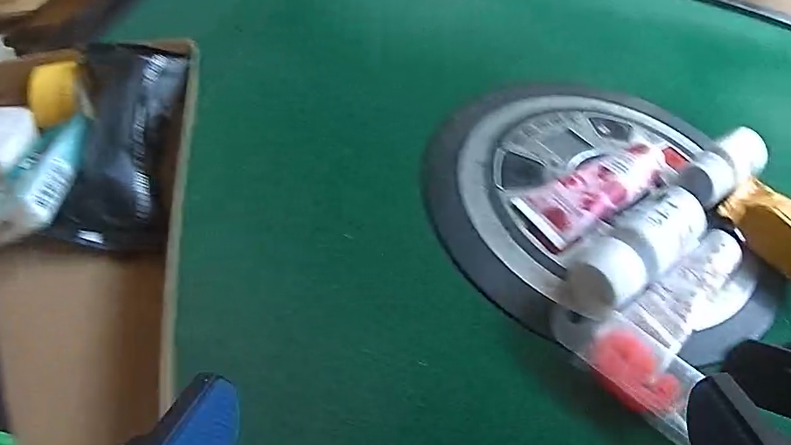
Turn this picture upside down. Is the black pouch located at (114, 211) then on the right or left of the white bottle located at (667, 222)?
A) right
B) left
A
If the image were rotated 180 degrees, which side of the black pouch would the white bottle located at (667, 222) be on, left or right?
A) left
B) right
A
